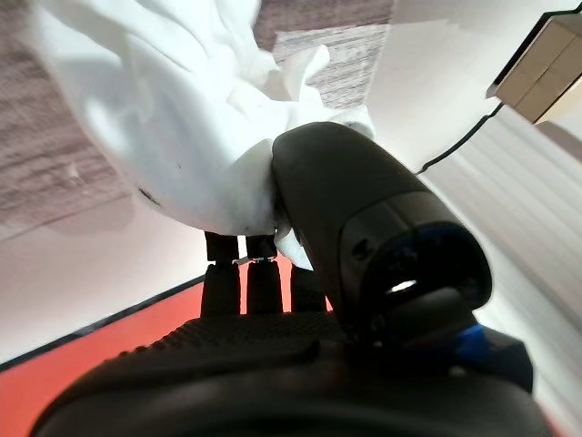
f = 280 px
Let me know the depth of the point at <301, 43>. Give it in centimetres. About 98.7 cm.
